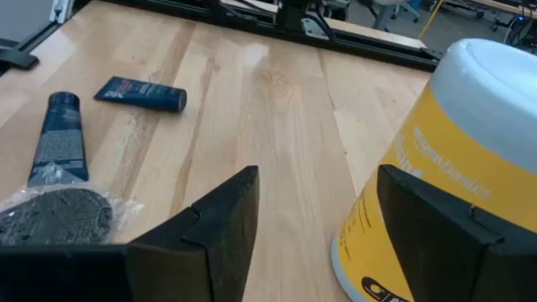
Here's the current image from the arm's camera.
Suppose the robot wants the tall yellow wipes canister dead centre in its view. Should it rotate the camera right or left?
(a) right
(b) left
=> (a) right
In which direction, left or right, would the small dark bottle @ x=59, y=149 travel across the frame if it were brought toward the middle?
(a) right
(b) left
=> (a) right
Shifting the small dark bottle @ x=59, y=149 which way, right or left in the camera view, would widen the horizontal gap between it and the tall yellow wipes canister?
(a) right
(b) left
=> (b) left
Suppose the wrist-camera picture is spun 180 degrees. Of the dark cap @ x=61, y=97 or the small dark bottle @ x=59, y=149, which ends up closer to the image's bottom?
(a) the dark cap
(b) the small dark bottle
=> (a) the dark cap
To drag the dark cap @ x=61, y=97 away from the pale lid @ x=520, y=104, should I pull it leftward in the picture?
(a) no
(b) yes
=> (b) yes
